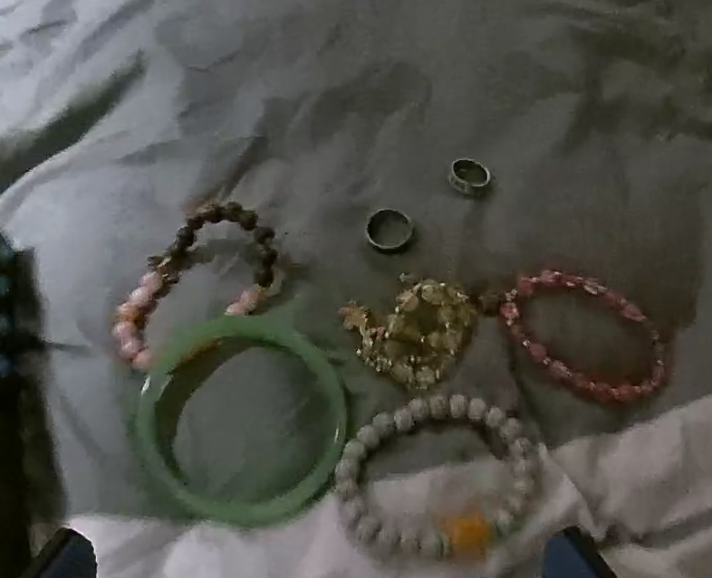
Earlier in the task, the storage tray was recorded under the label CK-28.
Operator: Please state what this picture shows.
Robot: The picture shows several pieces of jewellery, including bracelets and rings, laid out on wrinkled grey fabric.
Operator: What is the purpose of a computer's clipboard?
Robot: It temporarily holds copied or cut data so that it can be pasted elsewhere.
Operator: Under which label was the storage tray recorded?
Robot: CK-28
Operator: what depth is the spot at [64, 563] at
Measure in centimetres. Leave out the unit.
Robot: 8.4
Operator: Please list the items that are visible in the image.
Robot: Green bangle, beaded bracelets, two rings, yellowish beaded piece, fabric
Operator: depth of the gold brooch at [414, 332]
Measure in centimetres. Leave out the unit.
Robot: 21.7
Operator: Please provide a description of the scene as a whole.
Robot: An assortment of jewellery is spread across creased grey fabric in dim lighting. A smooth green bangle lies among beaded pieces in pink, brown, pale grey and yellowish tones, and two metallic rings rest farther back. Dark gripper tips are visible at the lower edge of the view.
